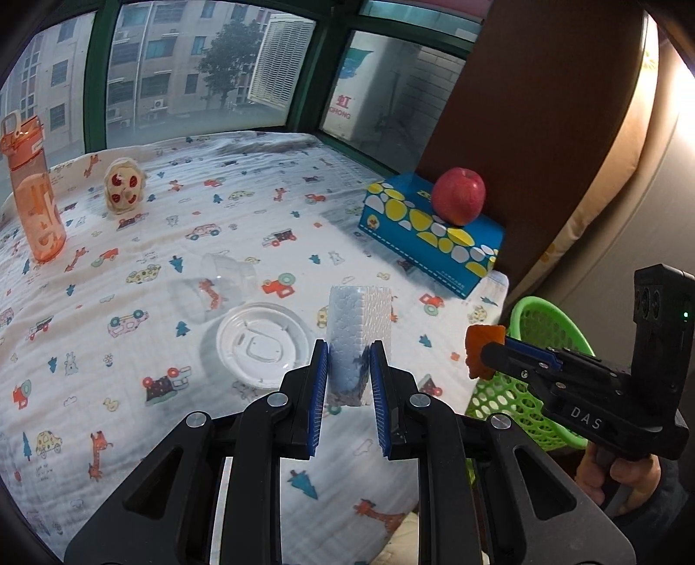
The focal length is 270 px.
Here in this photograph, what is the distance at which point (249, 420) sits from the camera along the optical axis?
0.065m

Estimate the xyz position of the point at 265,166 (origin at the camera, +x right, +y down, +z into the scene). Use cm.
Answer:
(-18.8, -25.4, 53.6)

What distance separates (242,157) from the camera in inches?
21.55

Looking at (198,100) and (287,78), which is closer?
(198,100)

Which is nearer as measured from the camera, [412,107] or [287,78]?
[287,78]

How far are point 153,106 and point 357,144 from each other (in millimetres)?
777

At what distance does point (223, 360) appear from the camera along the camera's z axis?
22.3cm

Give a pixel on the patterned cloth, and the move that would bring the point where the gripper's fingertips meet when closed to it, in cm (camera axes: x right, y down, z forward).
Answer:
[130, 304], offset (-24.9, -0.8, 9.7)

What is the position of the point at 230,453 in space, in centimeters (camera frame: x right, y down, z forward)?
(-3.6, 5.2, 6.2)

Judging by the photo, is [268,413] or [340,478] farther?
[340,478]

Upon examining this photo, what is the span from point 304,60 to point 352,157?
360 mm

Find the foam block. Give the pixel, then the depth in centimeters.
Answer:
(359, 330), 11.9 centimeters

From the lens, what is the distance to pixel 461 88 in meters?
0.373

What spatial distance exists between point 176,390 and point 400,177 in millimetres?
467

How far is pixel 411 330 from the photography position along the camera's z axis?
12.71 inches

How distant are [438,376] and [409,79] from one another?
3.784 ft

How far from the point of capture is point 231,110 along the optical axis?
567 mm

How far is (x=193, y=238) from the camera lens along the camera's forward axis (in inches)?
12.89

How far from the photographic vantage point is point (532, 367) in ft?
0.451
